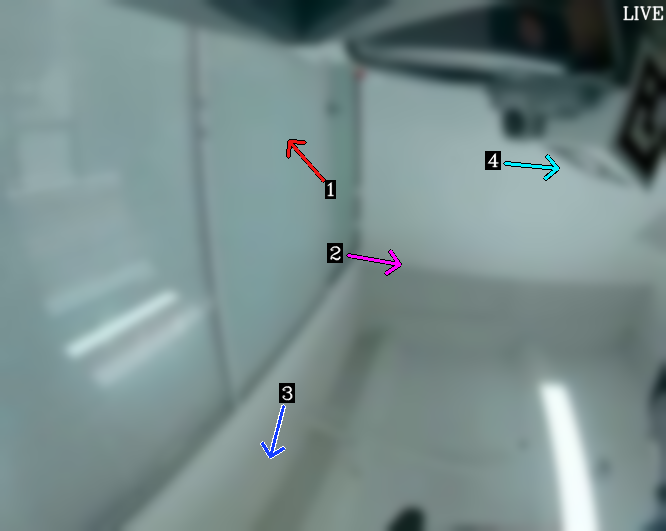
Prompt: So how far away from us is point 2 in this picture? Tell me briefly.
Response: 2.95 m from the camera.

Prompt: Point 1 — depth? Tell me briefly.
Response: I'd estimate 1.34 m.

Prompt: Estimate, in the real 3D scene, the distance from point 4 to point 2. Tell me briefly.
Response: roughly 1.73 m

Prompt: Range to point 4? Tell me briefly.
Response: Around 2.21 m.

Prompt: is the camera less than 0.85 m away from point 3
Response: Nope.

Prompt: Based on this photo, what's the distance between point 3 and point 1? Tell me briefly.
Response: Around 1.88 m.

